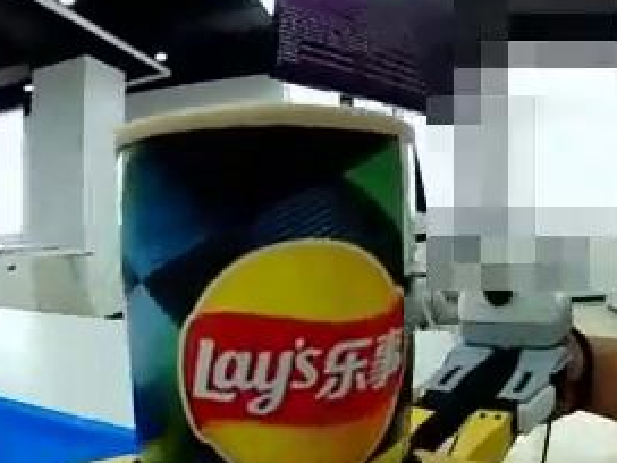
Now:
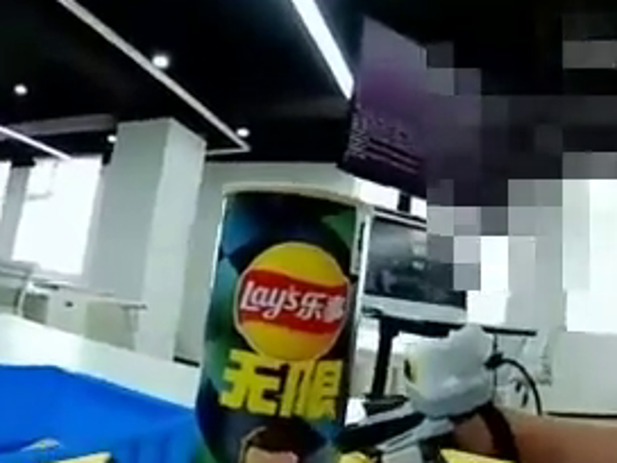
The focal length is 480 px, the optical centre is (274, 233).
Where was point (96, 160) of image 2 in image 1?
[17, 113]
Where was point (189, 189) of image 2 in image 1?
[114, 125]
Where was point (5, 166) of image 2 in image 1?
out of view
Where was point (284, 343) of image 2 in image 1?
[300, 455]
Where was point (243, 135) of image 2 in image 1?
[162, 59]
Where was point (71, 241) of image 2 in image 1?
[6, 200]
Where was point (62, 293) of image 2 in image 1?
[4, 258]
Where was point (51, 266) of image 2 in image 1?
out of view
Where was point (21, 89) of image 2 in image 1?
out of view
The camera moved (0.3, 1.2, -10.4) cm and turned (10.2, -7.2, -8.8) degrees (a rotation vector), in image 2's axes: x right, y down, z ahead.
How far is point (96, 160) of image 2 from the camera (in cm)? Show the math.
Same point in image 1: (17, 113)
Lens distortion: too large to triangulate
Depth ≈ 556.5 cm
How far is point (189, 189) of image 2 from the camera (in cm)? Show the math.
Same point in image 1: (114, 125)
Lens distortion: too large to triangulate
Depth ≈ 481.4 cm
